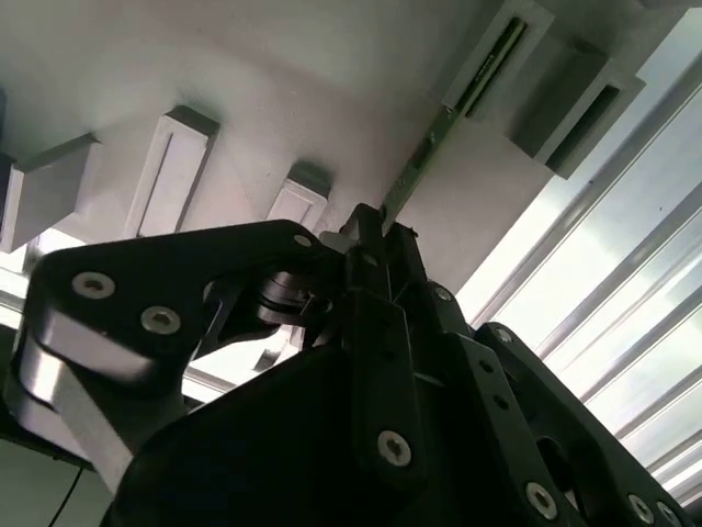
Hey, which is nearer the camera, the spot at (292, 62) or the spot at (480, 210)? That's the spot at (292, 62).
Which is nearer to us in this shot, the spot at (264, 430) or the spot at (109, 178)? The spot at (264, 430) is closest.
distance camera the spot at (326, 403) It's about 77mm away.
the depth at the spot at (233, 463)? It's roughly 60mm from the lens.
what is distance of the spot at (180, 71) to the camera I'd say 151mm.
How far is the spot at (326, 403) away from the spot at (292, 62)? Straight line: 119mm.
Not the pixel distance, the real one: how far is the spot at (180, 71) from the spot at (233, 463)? 138mm
